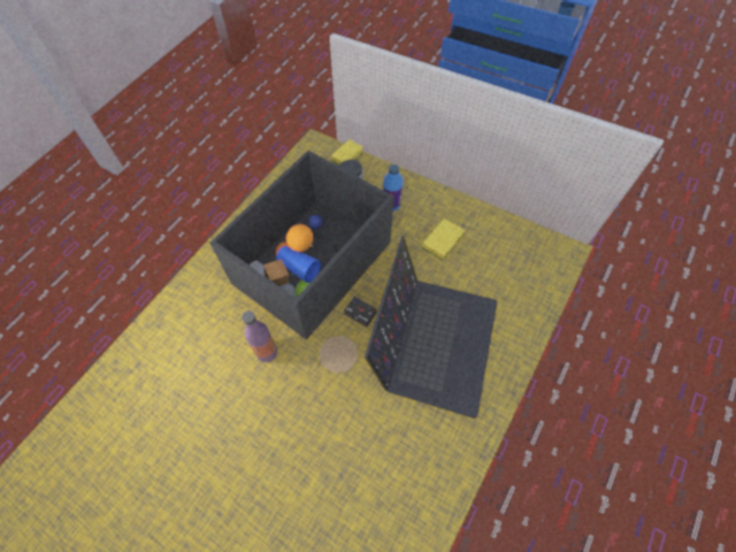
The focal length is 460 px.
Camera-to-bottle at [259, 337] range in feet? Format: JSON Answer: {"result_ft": 3.6}
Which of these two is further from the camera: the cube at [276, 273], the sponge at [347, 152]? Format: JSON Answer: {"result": "sponge"}
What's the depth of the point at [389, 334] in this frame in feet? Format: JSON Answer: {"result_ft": 3.7}
